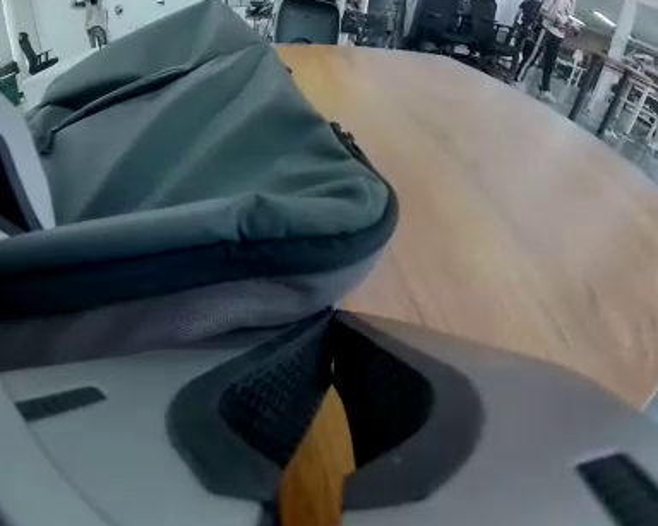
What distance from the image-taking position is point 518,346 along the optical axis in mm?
156

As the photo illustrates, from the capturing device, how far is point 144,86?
0.17 m

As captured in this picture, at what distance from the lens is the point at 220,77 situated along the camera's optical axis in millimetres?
159

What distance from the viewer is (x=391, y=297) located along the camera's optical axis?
171mm

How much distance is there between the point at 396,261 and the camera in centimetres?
18.7

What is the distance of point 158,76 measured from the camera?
164mm

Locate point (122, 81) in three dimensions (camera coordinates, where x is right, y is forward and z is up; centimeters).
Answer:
(-20.3, 16.6, 15.7)

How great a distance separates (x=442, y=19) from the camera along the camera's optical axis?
2.08 m

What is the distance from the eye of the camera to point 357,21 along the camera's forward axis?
1.20 metres

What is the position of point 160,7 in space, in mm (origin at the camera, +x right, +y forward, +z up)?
(-3923, 3261, 5288)

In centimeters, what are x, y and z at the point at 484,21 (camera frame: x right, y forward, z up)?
(201.5, 198.9, 287.8)

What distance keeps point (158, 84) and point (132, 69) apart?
0.05m

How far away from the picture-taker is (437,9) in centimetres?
200.4
